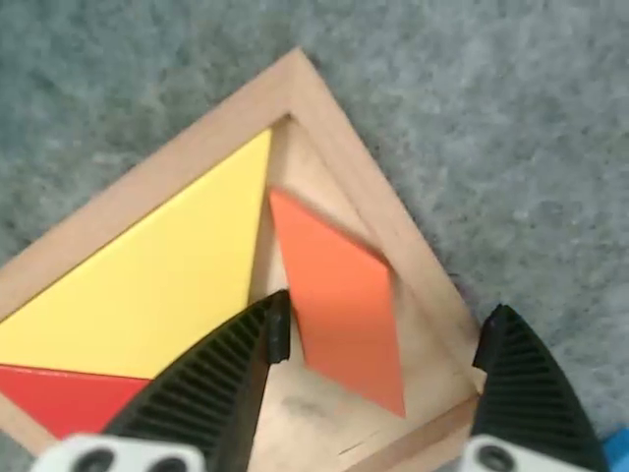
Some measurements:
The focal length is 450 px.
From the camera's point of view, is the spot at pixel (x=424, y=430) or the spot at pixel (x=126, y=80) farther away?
the spot at pixel (x=424, y=430)

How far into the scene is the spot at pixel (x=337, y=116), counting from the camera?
4.1 inches

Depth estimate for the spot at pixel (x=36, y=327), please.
4.5 inches

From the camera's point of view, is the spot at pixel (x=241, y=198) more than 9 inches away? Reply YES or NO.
NO

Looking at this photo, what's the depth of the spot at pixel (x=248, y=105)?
4.0 inches

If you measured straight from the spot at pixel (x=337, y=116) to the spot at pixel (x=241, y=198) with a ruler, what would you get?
1.2 inches

